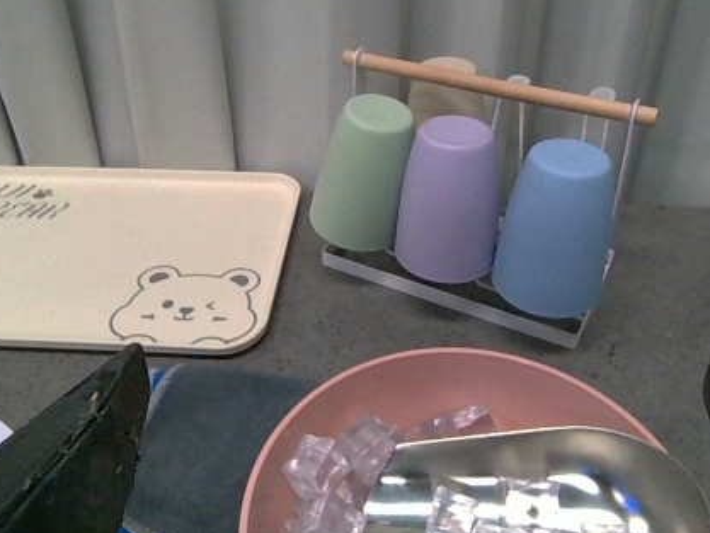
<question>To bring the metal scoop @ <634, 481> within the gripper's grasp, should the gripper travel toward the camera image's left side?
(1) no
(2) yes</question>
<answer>1</answer>
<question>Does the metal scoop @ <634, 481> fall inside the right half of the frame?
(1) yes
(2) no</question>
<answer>1</answer>
